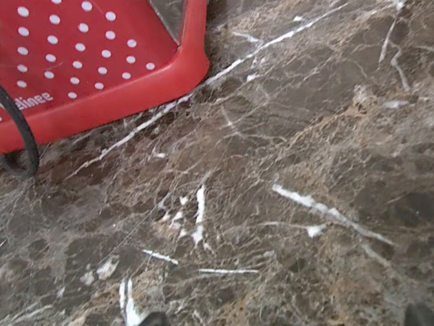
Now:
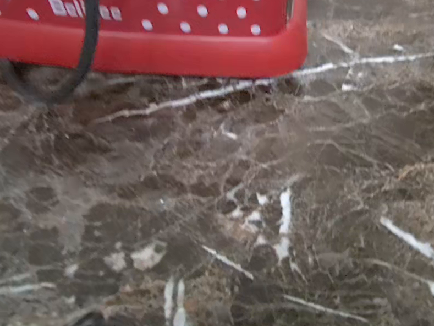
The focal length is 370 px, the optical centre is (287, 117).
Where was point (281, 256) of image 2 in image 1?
[197, 240]
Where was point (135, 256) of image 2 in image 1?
[99, 271]
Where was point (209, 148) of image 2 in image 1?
[145, 171]
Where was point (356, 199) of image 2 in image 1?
[254, 176]
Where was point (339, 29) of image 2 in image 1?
[247, 21]
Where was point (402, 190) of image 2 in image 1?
[291, 156]
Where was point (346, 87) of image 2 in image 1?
[250, 77]
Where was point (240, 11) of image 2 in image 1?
[130, 59]
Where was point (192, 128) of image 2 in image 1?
[132, 159]
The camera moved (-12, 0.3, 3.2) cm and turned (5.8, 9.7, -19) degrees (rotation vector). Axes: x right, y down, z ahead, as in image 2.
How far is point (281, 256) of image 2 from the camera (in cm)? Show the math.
In image 1: (197, 240)
Lens distortion: small, but non-square pixels can throw off triangulation
Depth ≈ 18.8 cm
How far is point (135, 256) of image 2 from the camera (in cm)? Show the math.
In image 1: (99, 271)
Lens distortion: small, but non-square pixels can throw off triangulation
Depth ≈ 18.2 cm
